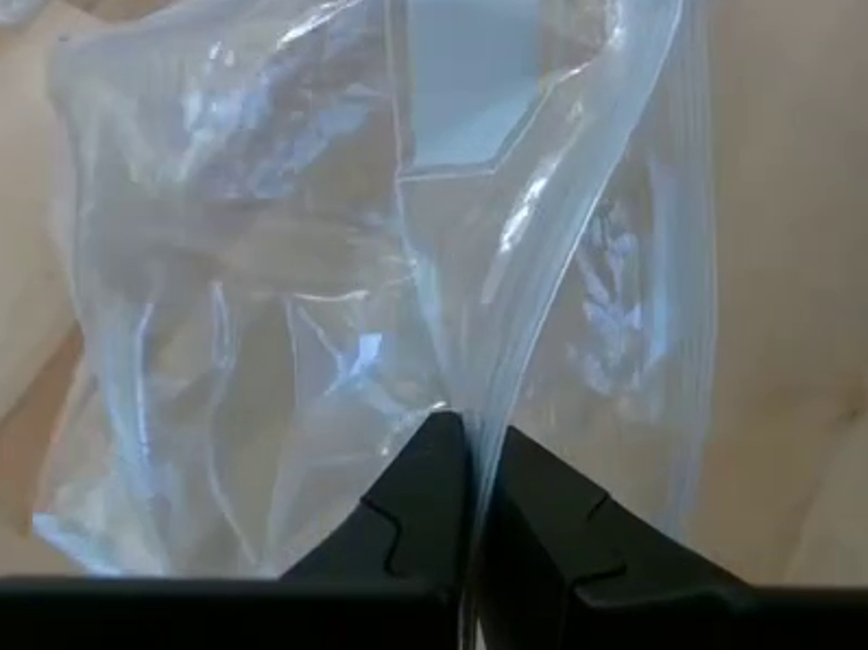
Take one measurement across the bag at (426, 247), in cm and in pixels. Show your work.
Physical size ≈ 20.8 cm
Edges: (66, 247), (709, 247)
Size in the image = 709 - 66 = 643 px
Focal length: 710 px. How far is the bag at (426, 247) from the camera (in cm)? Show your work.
Depth = focal length × physical size / size in the image = 710 × 20.8 / 643 = 23.0 cm
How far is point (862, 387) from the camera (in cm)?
19.7
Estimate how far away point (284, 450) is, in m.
0.205
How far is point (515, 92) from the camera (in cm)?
24.1
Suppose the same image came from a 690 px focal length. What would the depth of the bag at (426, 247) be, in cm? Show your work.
Depth = focal length × physical size / size in the image = 690 × 20.8 / 643 = 22.3 cm
